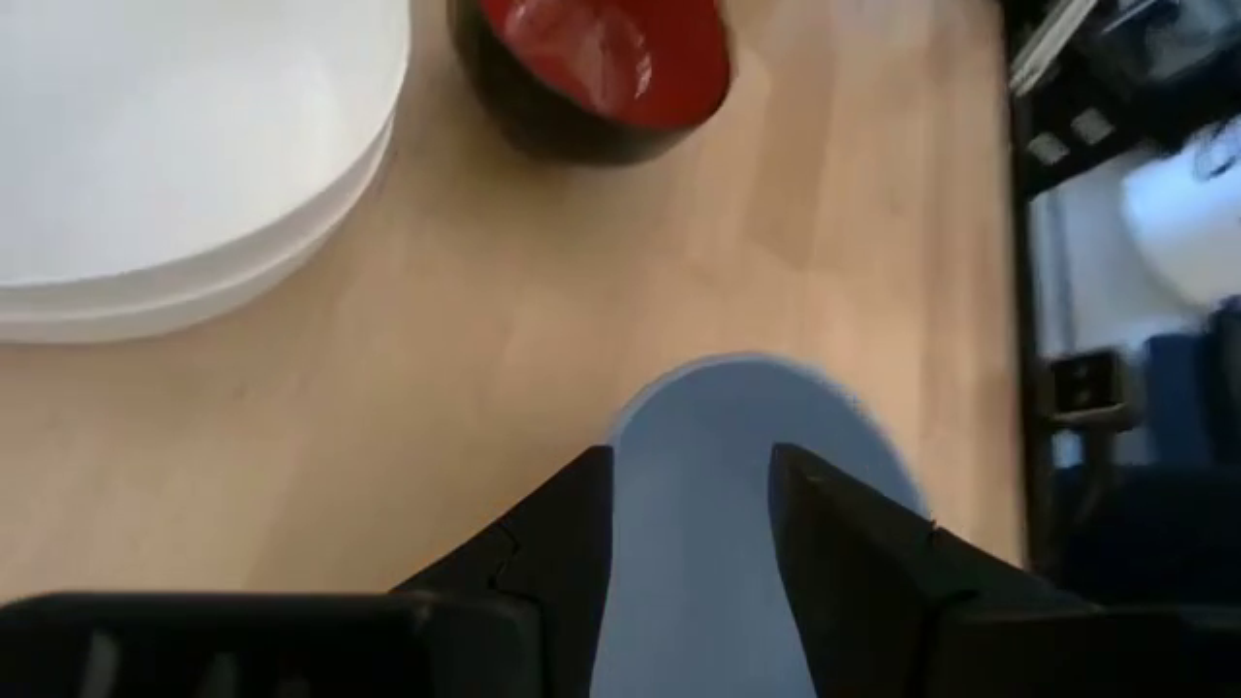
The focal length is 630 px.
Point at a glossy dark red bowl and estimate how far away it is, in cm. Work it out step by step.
Pixel: (602, 74)
Edges: (472, 82), (730, 82)
Size in the image = 730 − 472 = 258 px
Real size ≈ 9.7 cm
Distance = focal length × real size / size in the image = 630 × 9.7 / 258 = 23.7 cm
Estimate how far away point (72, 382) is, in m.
0.171
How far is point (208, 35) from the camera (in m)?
0.199
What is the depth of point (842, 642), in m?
0.073
